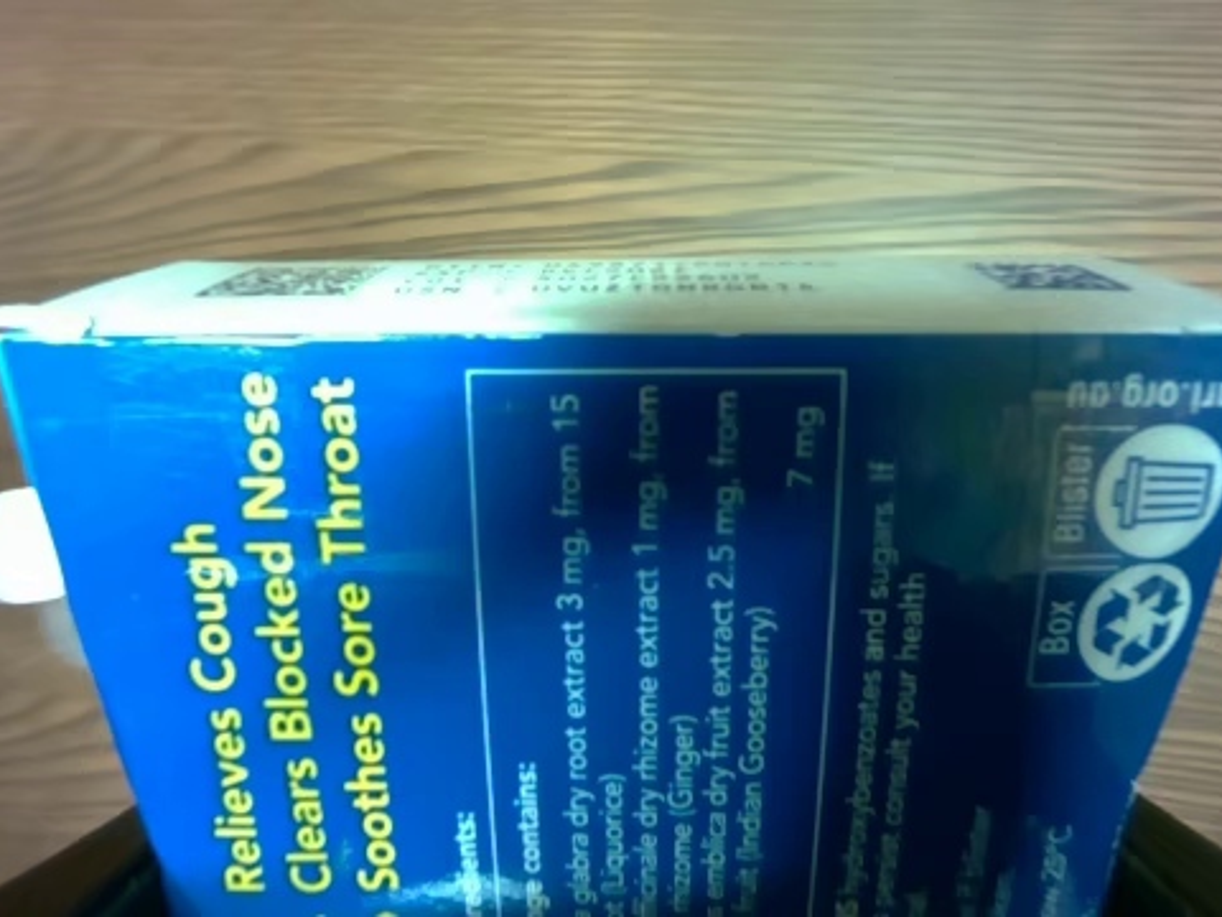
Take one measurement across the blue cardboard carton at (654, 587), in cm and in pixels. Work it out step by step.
Physical size ≈ 8.1 cm
Edge pixels: (67, 587), (1210, 587)
Apparent size = 1210 − 67 = 1143 px
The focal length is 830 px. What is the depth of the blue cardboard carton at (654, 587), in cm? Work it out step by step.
Distance from the camera = focal length × physical size / apparent size = 830 × 8.1 / 1143 = 5.9 cm
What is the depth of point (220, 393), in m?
0.05
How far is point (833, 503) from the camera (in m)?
0.06
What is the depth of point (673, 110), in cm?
35.3
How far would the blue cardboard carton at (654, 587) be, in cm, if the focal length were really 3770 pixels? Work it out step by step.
Distance from the camera = focal length × physical size / apparent size = 3770 × 8.1 / 1143 = 26.7 cm
